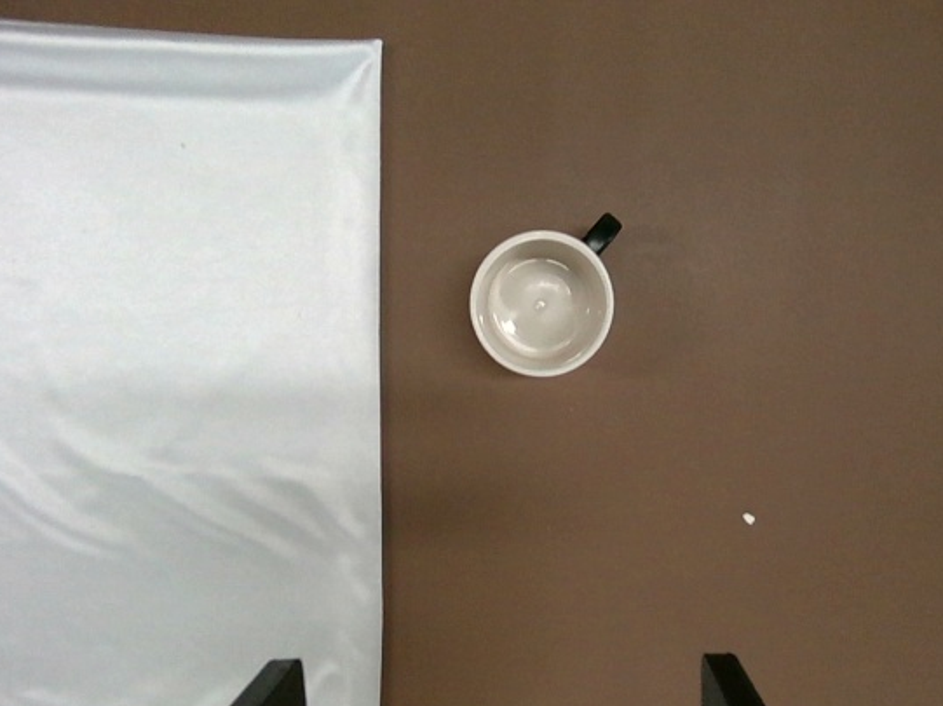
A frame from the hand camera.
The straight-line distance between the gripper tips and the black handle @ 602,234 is 0.35 m.
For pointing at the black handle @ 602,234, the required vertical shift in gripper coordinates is up.
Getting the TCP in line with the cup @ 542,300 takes 0.01 m to the right and 0.11 m up.
